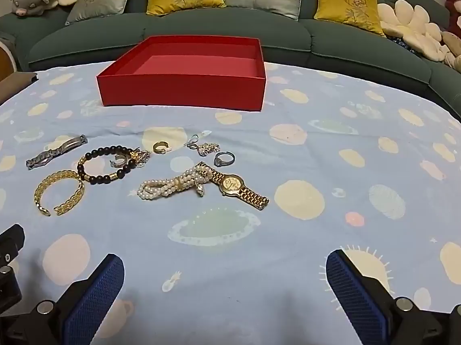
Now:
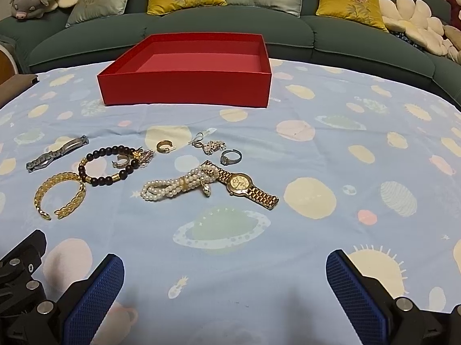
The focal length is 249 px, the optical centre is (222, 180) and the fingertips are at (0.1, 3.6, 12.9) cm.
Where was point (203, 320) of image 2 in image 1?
[196, 314]
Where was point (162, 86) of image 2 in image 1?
[160, 89]
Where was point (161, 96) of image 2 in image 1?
[159, 98]
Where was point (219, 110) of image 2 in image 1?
[214, 113]
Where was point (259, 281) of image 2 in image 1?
[250, 278]
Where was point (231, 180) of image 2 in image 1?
[224, 181]
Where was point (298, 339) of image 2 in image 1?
[289, 334]
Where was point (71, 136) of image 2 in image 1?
[70, 135]
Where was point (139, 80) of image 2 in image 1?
[137, 82]
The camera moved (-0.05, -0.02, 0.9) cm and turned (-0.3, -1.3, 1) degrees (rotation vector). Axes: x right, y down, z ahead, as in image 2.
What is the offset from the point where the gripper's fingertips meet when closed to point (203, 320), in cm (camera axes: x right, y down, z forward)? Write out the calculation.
Same point in image 1: (196, 314)
Lens distortion: too large to triangulate
Depth by eye ~ 13.8 cm
Right of the camera ~ -1.2 cm
Down from the camera ~ 8.8 cm
Offset = (right, down, depth) - fingertips = (-1.2, 8.8, 13.8) - (0.1, 3.6, 12.9) = (-1.3, 5.2, 0.9) cm
Between the fingers? no
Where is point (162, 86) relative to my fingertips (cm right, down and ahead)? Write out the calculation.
Same point in image 1: (160, 89)
Lens distortion: small
Corrected for the turn = (160, 89) rotated by (0.3, 1.3, -1) degrees = (164, 89)
Disparity in y = 89 - 86 = 3 px, too small to triangulate
Depth by eye ~ 30.3 cm
Right of the camera ~ -7.9 cm
Down from the camera ~ -12.3 cm
Offset = (right, down, depth) - fingertips = (-7.9, -12.3, 30.3) - (0.1, 3.6, 12.9) = (-8.0, -15.9, 17.4) cm
Between the fingers? no
